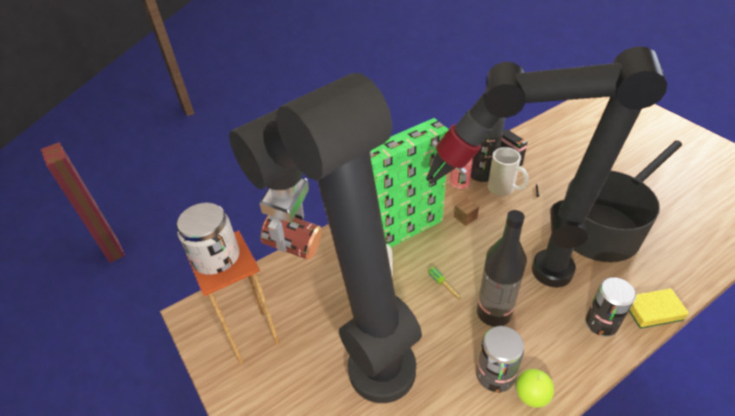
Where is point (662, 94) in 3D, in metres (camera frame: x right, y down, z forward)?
(0.451, -0.174, 0.779)

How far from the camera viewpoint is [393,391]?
957mm

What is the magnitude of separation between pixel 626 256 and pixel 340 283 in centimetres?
66.4

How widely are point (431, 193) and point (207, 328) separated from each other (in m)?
0.588

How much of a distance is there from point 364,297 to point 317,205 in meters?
1.730

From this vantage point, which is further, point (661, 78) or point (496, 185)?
point (496, 185)

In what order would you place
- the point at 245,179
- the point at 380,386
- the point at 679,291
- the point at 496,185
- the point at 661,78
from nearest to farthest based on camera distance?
the point at 661,78 < the point at 380,386 < the point at 679,291 < the point at 496,185 < the point at 245,179

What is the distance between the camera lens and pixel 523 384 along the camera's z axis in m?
0.936

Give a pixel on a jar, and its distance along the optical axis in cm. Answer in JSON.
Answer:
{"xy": [499, 359], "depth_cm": 89.6}

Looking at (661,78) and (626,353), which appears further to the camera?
(626,353)

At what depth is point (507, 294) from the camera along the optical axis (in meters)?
0.997

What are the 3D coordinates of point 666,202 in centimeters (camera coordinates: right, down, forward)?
(76.8, -1.4, 131.2)

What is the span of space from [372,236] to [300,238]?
0.320 metres

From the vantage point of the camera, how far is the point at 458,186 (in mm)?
1374

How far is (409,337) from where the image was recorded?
0.895m

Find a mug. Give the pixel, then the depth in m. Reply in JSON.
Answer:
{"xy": [505, 172], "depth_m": 1.300}

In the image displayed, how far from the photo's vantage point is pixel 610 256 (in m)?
1.170

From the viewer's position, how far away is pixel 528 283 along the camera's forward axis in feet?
3.791

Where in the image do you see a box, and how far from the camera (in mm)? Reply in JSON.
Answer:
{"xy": [408, 183], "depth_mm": 1135}

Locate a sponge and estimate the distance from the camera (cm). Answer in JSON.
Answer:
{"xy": [657, 308], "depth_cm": 106.1}

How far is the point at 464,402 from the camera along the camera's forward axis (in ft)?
3.185
